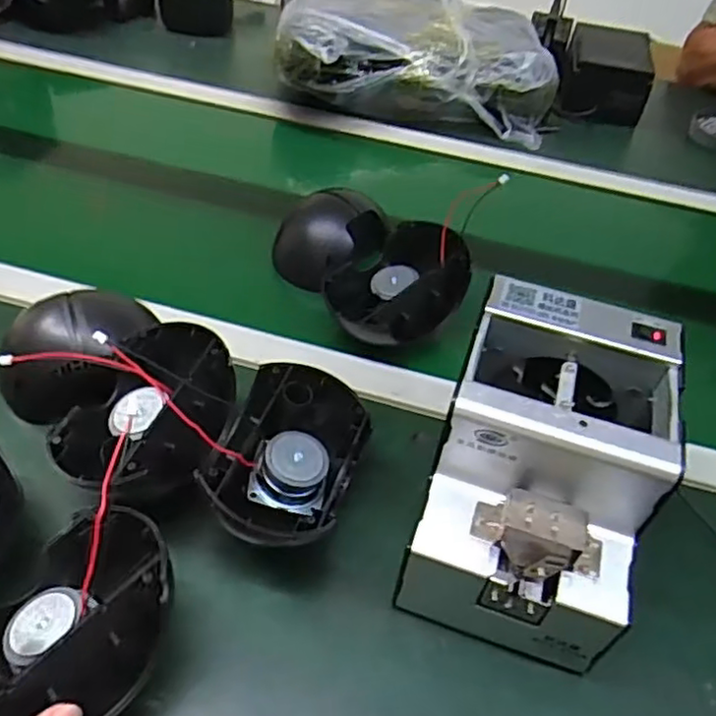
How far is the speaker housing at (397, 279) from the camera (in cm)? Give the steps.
Endpoints: (324, 280), (470, 279)
Physical size ≈ 12.6 cm
Size in pixels = √((470 − 324)² + (280 − 279)²) = 146 px
Focal length ≈ 670 px
Distance from the camera = focal length × physical size / size in pixels = 670 × 12.6 / 146 = 57.8 cm
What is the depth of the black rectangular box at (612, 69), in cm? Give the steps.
Endpoints: (619, 28), (601, 123)
Physical size ≈ 14.6 cm
Size in pixels = √((619 − 601)² + (123 − 28)²) = 97 px
Distance from the camera = focal length × physical size / size in pixels = 670 × 14.6 / 97 = 100.8 cm
